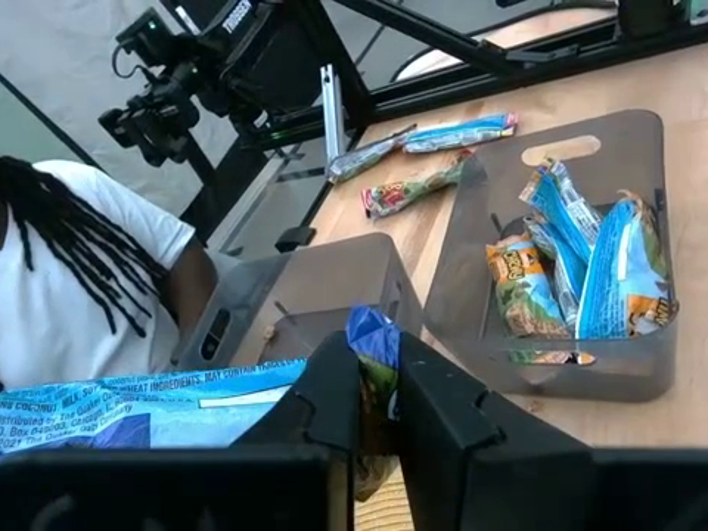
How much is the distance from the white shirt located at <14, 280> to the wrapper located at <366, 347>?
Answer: 23.3 inches
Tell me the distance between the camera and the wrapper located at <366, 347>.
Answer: 3.6 inches
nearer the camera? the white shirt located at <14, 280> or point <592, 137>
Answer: point <592, 137>
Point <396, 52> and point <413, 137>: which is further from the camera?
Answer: point <396, 52>
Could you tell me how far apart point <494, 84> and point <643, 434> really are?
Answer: 17.7 inches
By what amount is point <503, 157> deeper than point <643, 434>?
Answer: 5.1 inches
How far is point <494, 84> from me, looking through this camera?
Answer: 23.6 inches
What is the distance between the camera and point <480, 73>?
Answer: 24.5 inches
